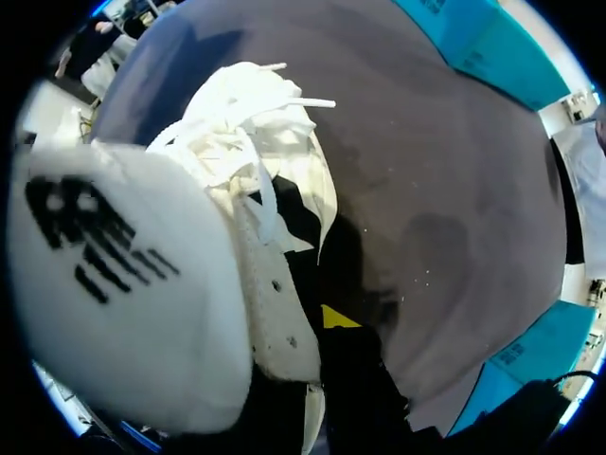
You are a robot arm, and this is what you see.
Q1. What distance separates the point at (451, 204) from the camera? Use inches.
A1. Its depth is about 6.1 inches.

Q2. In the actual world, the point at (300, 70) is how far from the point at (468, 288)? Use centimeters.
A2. Around 28.0 centimeters.

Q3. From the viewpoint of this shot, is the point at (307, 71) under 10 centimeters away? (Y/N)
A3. N

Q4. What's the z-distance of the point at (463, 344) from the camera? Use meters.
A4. The depth is 0.154 meters.

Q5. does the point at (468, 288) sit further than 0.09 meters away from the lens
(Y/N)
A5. Y

